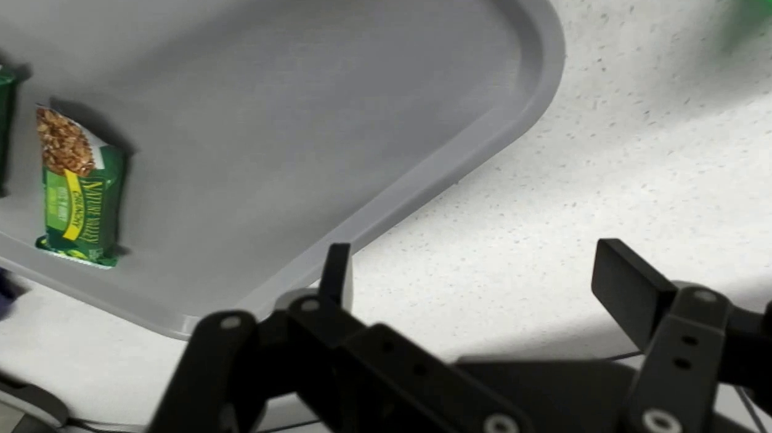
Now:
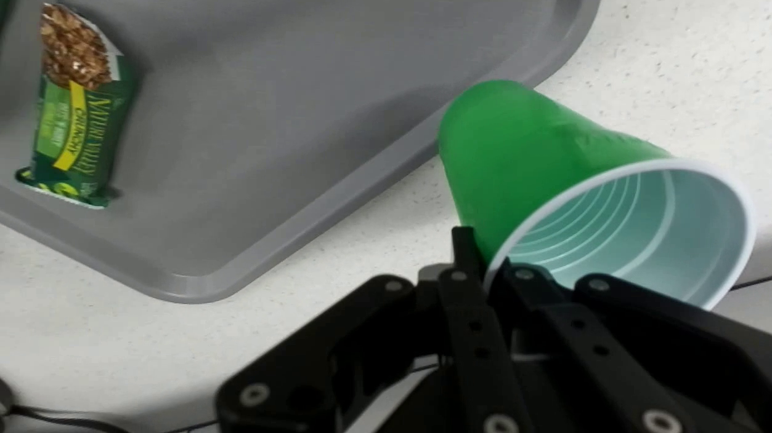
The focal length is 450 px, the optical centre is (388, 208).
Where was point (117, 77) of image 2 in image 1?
[101, 166]
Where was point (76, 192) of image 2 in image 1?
[86, 257]
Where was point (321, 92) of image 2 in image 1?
[294, 160]
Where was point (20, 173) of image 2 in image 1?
[39, 240]
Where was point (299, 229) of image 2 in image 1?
[291, 278]
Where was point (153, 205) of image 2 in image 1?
[159, 259]
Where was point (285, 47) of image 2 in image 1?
[254, 124]
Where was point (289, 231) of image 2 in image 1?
[282, 280]
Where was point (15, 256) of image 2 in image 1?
[51, 301]
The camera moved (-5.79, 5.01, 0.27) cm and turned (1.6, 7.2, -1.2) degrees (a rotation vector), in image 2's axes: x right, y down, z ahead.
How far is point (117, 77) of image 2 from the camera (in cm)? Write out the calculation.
Match in image 1: (101, 166)
Lens distortion: small
Corrected for the turn = (101, 166) rotated by (-1.6, -7.2, 1.2) degrees = (16, 168)
Disparity in x = 16 − 117 = -101 px
Pixels from centre = 16 − 388 = -372 px
Depth = (focal length × move right − pixels from centre × move ahead) ÷ disparity = (450 × (-5.79) − (-372) × 0.27) ÷ (-101) = (-2605.5 − (-100.44)) ÷ (-101) = -2505.06 ÷ (-101) = 24.8 cm
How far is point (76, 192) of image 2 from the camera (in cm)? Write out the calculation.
Match in image 1: (86, 257)
Lens distortion: small
Corrected for the turn = (86, 257) rotated by (-1.6, -7.2, 1.2) degrees = (-7, 268)
Disparity in x = -7 − 76 = -83 px
Pixels from centre = -7 − 388 = -395 px
Depth = (focal length × move right − pixels from centre × move ahead) ÷ disparity = (450 × (-5.79) − (-395) × 0.27) ÷ (-83) = (-2605.5 − (-106.65)) ÷ (-83) = -2498.85 ÷ (-83) = 30.1 cm
